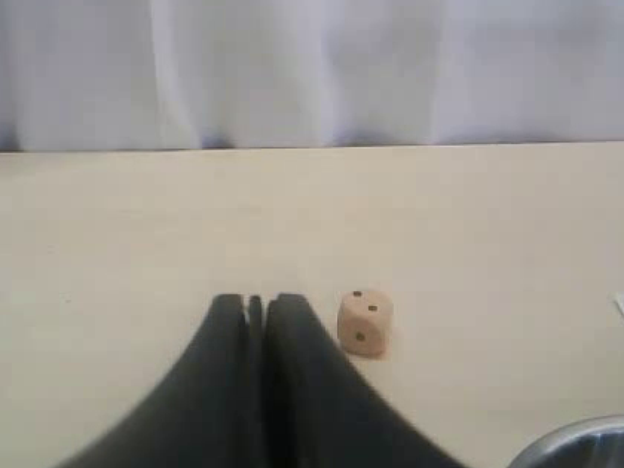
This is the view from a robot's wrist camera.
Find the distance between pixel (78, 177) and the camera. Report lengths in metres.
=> 0.636 m
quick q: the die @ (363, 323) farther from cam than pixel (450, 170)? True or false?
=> false
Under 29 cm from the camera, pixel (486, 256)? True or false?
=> false
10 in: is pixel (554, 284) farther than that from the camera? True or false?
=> true
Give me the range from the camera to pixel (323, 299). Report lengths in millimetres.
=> 491 mm
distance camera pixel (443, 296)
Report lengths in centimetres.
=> 49.5 cm
